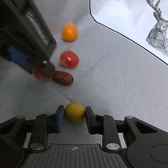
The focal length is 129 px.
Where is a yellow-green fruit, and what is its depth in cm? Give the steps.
Location: (74, 112)
Endpoints: (74, 122), (75, 102)
Size in pixels = sqrt((75 - 74)^2 + (122 - 102)^2) = 20 px
Actual size: about 2.1 cm
Distance = focal length * actual size / size in pixels = 129 * 2.1 / 20 = 13.5 cm
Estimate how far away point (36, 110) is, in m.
0.180
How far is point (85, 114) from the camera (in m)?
0.132
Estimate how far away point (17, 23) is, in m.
0.065
